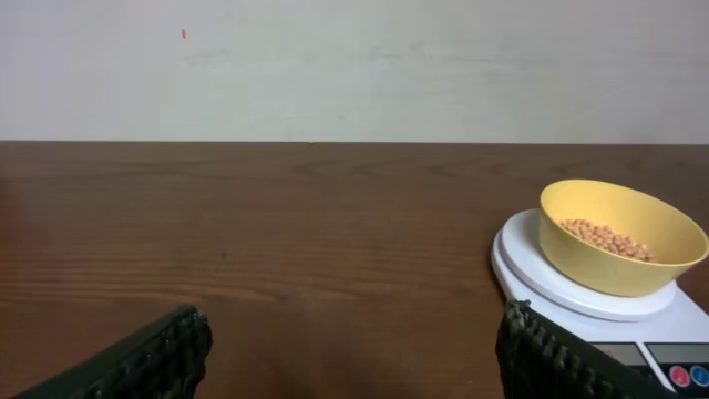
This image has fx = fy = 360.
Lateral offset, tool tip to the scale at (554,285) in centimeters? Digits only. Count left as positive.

-16.2

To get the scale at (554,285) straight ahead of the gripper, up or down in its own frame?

down

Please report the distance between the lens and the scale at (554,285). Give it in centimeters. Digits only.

29.5

